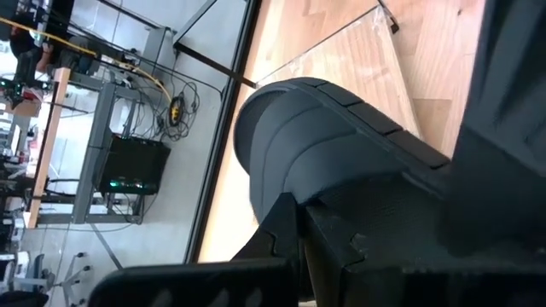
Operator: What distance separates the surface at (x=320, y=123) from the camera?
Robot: Close to 4.5in.
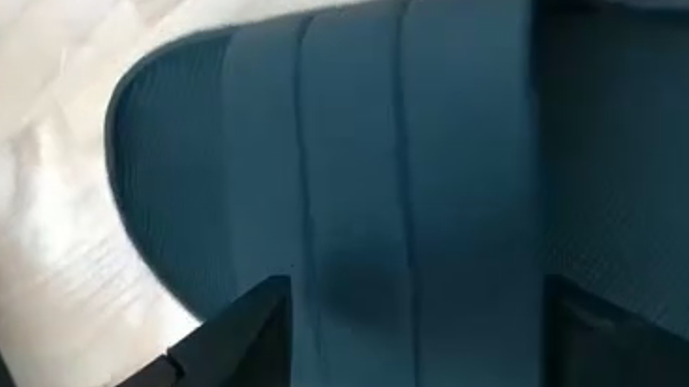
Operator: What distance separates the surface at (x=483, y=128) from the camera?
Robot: Close to 4.0in.
